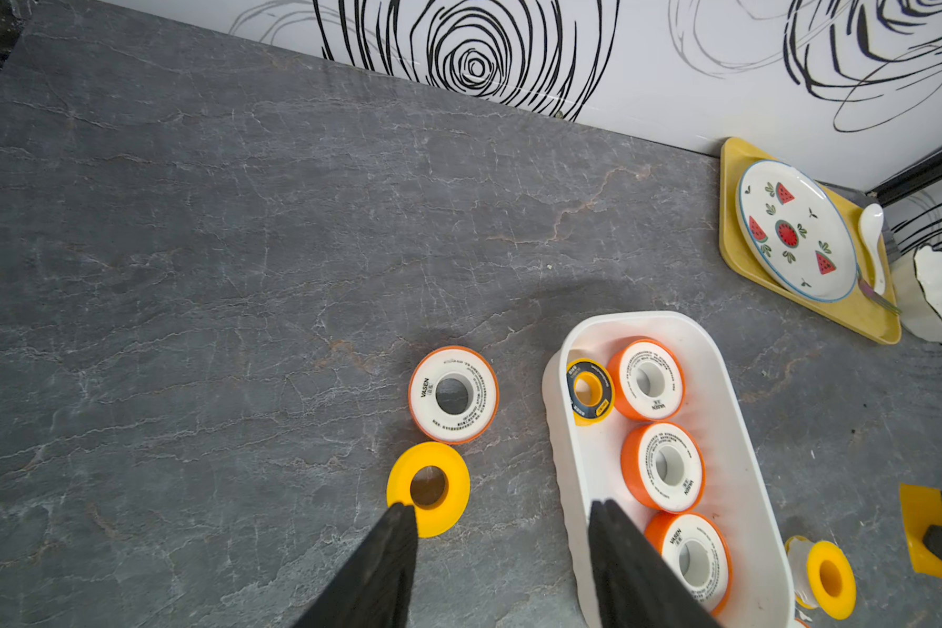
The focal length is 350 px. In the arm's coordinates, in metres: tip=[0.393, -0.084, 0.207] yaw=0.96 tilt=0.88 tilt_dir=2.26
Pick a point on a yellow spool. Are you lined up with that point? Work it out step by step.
Yellow spool: at (440, 515)
Where the gripper would land if lowered vertically: (422, 481)
Gap right in the picture ≈ 0.011 m
Gap up in the picture ≈ -0.019 m
Picture right, in the arm's axes = (cos(yaw), sin(yaw)) = (cos(0.96), sin(0.96)) = (0.574, 0.819)
Picture up, in the arm's axes = (-sin(yaw), cos(yaw)) = (-0.819, 0.574)
Move = gap right × picture right + gap up × picture up = 0.011 × (0.574, 0.819) + (-0.019) × (-0.819, 0.574) = (0.022, -0.002) m
New position = tip + move = (0.393, -0.084) + (0.022, -0.002) = (0.415, -0.086) m
Distance to move = √(0.022² + (-0.002)²) = 0.022 m
Lined up (within 0.02 m)? 0.022 ≥ 0.02, so no
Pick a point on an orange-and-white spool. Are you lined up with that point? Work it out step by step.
Orange-and-white spool: at (643, 368)
Where the gripper would land if lowered vertically: (422, 481)
Gap right in the picture ≈ 0.203 m
Gap up in the picture ≈ 0.092 m
Picture right, in the arm's axes = (cos(yaw), sin(yaw)) = (cos(0.96), sin(0.96)) = (0.574, 0.819)
Picture up, in the arm's axes = (-sin(yaw), cos(yaw)) = (-0.819, 0.574)
Move = gap right × picture right + gap up × picture up = 0.203 × (0.574, 0.819) + 0.092 × (-0.819, 0.574) = (0.041, 0.219) m
New position = tip + move = (0.393, -0.084) + (0.041, 0.219) = (0.434, 0.135) m
Distance to move = √(0.041² + 0.219²) = 0.223 m
Lined up (within 0.02 m)? 0.223 ≥ 0.02, so no
